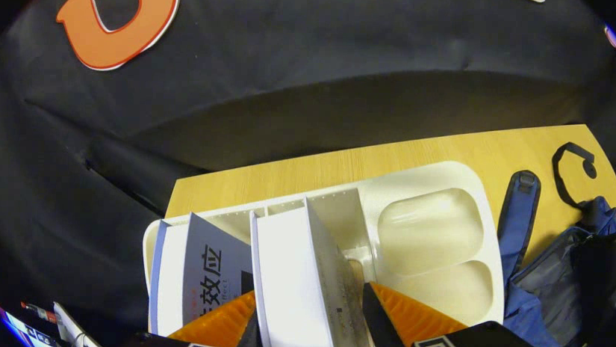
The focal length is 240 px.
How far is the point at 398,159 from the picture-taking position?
38.8cm

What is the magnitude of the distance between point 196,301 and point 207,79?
334 millimetres

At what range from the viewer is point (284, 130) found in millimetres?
393

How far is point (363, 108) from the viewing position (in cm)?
34.5

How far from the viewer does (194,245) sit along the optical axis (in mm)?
124

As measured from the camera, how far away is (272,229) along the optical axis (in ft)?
0.41

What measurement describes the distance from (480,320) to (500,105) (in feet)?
1.29

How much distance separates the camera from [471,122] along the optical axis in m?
0.35

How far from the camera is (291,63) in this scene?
0.29 meters

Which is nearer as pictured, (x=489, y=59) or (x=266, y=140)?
(x=489, y=59)

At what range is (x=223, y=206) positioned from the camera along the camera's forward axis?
1.392 feet

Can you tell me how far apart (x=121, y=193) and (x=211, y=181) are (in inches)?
14.27

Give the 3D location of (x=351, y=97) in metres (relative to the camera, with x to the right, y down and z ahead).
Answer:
(0.063, -0.127, 0.328)

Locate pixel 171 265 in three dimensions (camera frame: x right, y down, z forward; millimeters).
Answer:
(-83, 61, 114)

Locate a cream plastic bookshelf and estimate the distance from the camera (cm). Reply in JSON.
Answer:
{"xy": [438, 179], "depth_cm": 16.2}

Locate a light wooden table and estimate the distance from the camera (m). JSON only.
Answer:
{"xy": [290, 170], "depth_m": 0.437}

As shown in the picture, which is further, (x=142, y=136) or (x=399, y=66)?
(x=142, y=136)

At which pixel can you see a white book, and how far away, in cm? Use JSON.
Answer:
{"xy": [308, 317], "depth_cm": 8.8}

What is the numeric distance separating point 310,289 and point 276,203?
0.331 feet

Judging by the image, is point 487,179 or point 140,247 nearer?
point 487,179
